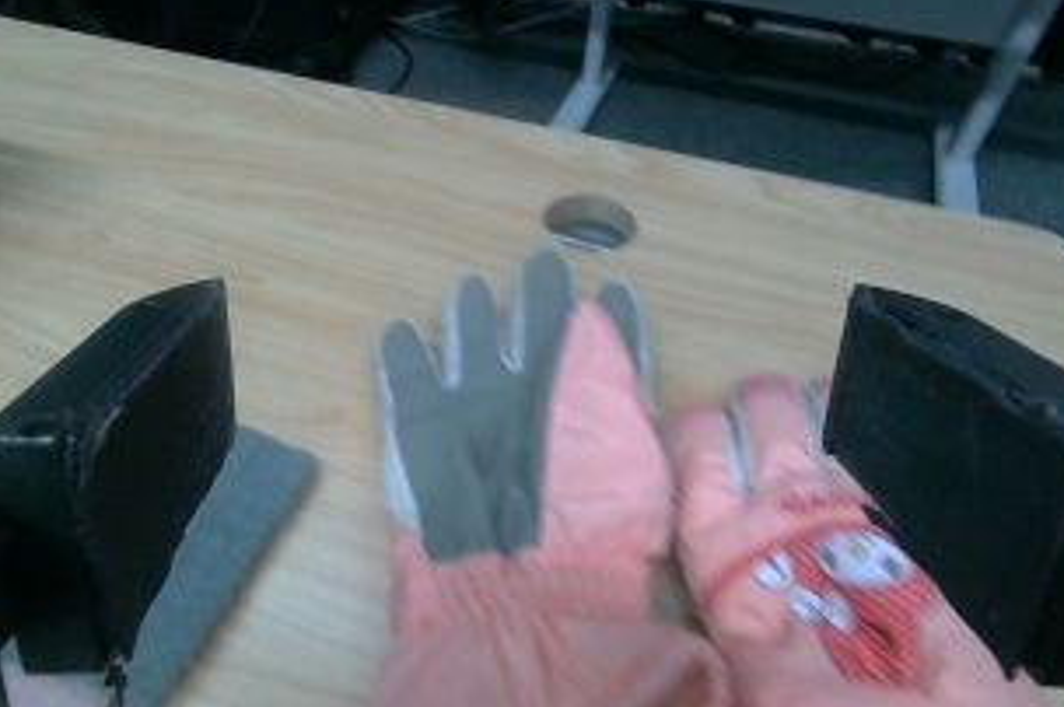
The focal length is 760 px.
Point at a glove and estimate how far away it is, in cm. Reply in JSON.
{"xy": [530, 474], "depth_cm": 24.3}
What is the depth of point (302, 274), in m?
0.374
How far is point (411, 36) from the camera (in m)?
1.900
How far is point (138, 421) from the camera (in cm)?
7.1
